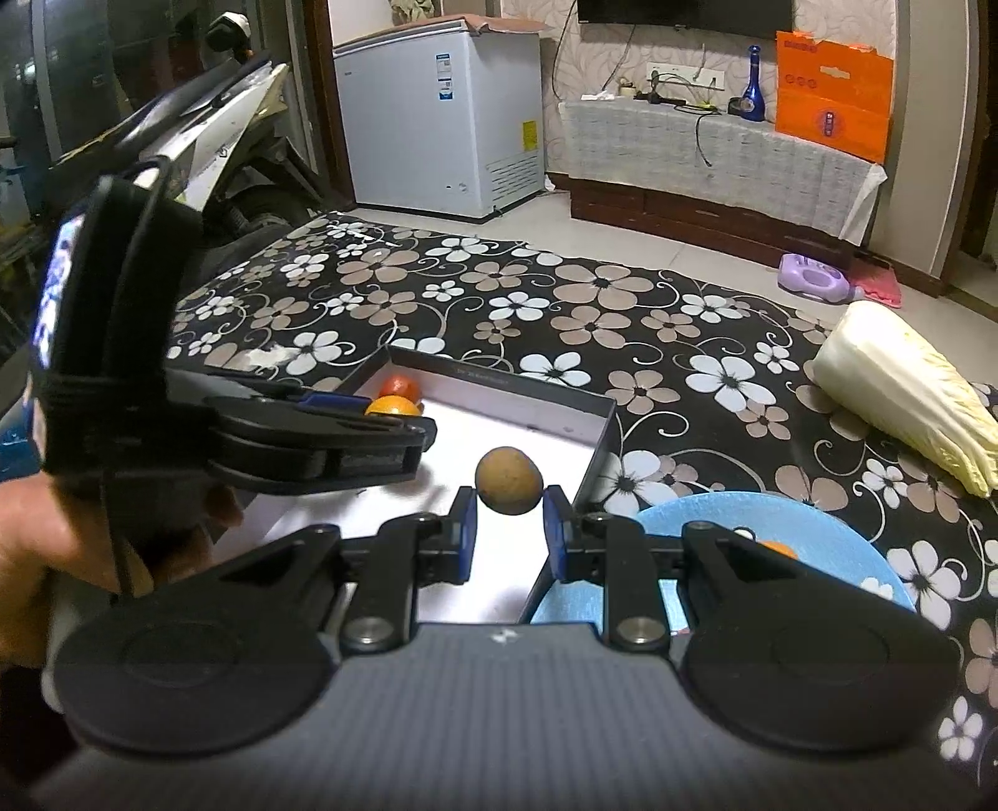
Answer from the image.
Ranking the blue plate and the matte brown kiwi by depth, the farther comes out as the blue plate.
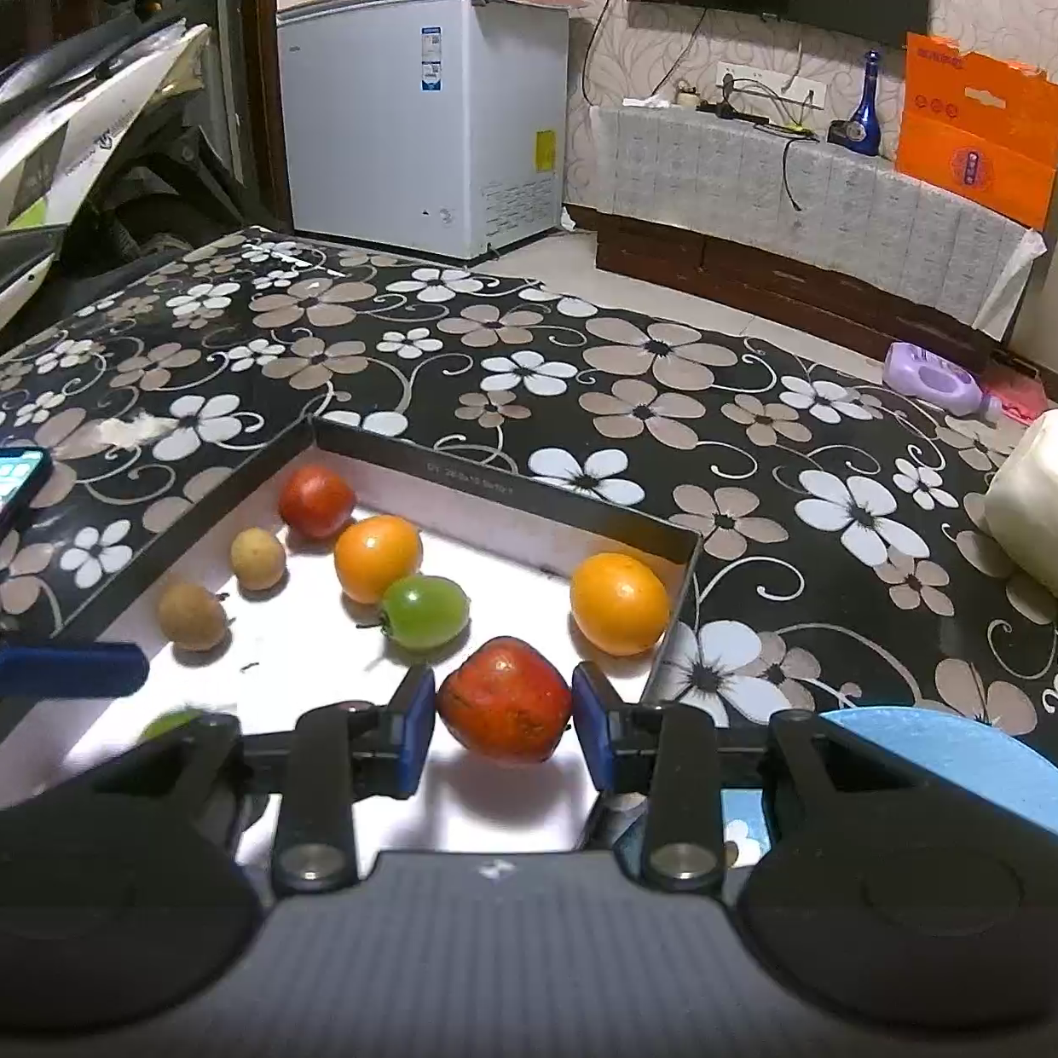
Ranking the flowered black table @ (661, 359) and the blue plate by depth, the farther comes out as the flowered black table.
